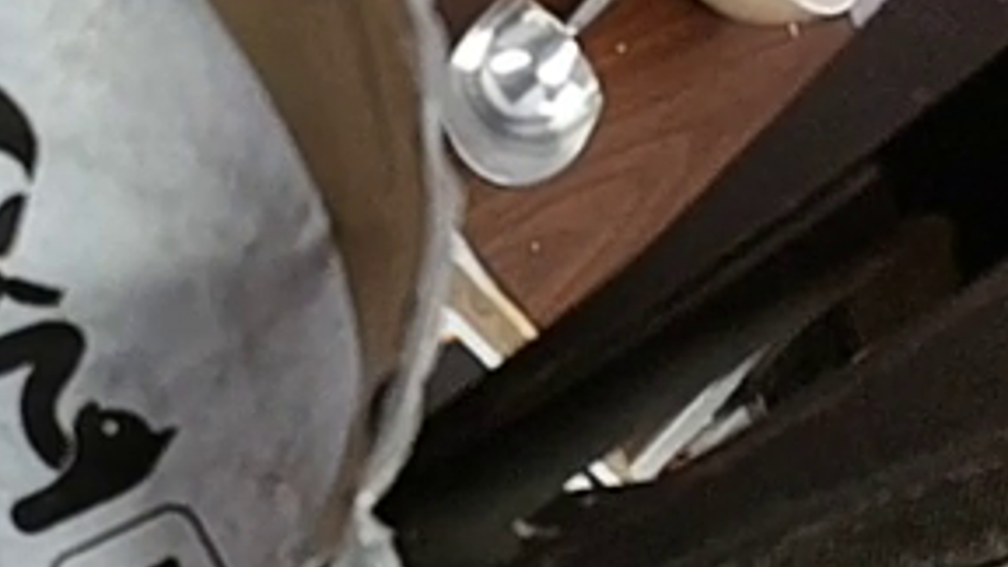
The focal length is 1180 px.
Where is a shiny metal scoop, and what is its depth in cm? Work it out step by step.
Location: (526, 89)
Edge pixels: (514, 182), (538, 2)
Span in pixels = √((538 - 514)² + (182 - 2)²) = 182 px
Physical span ≈ 6.9 cm
Depth = focal length · physical span / span in pixels = 1180 · 6.9 / 182 = 44.7 cm
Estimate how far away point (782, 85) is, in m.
0.580
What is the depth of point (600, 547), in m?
0.079
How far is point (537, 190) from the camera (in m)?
0.463
